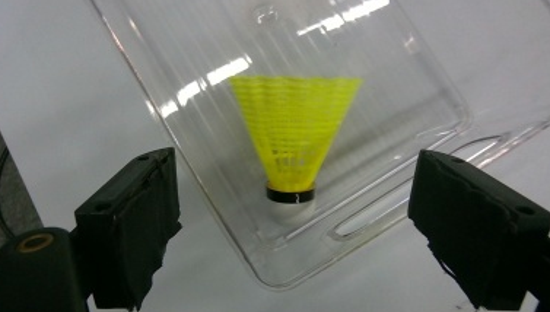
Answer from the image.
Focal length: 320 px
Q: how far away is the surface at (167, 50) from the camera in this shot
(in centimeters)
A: 19.4 cm.
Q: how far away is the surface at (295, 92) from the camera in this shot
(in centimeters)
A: 16.4 cm.
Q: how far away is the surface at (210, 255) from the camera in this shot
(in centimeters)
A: 18.6 cm.
